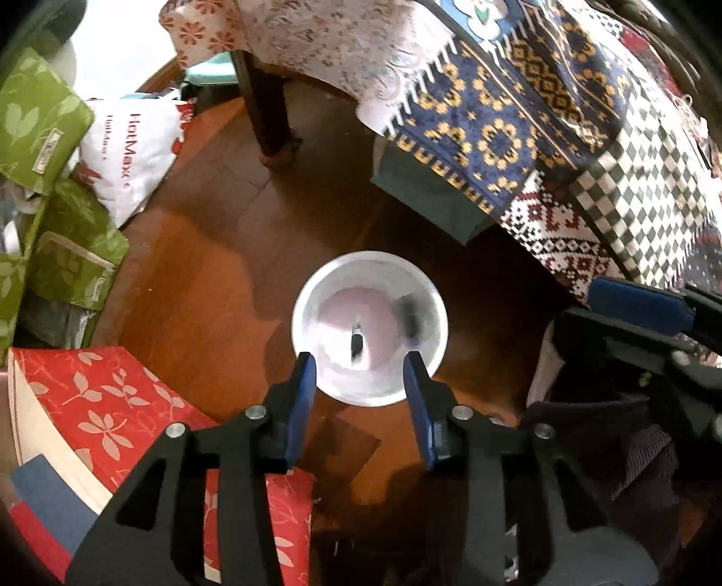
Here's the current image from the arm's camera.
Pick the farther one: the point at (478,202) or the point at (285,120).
Probably the point at (285,120).

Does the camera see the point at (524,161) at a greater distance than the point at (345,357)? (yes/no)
no

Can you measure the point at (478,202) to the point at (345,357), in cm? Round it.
Close to 35 centimetres.

